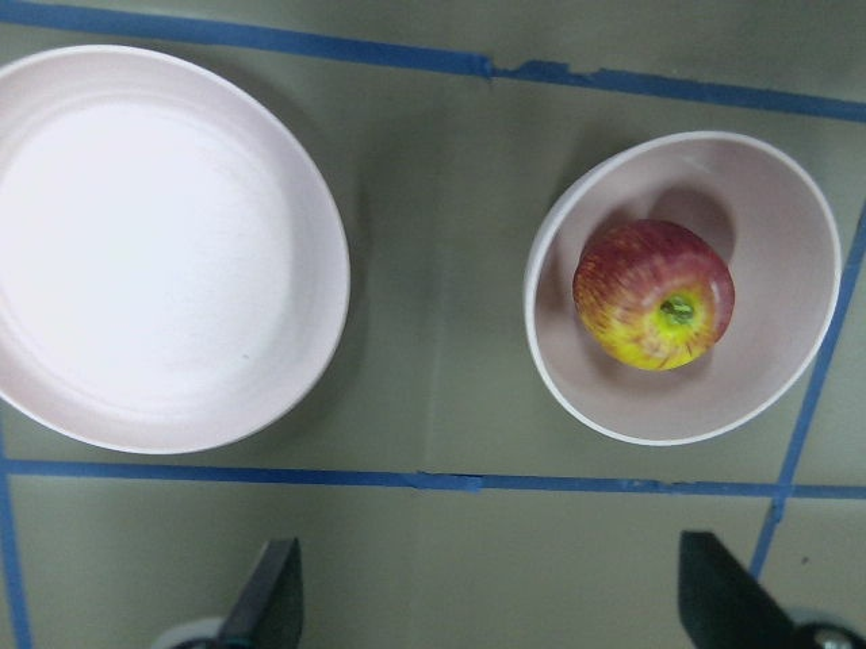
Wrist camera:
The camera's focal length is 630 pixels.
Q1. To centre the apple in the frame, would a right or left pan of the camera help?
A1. right

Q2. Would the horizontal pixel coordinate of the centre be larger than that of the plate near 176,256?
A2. yes

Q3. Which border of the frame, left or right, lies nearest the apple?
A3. right

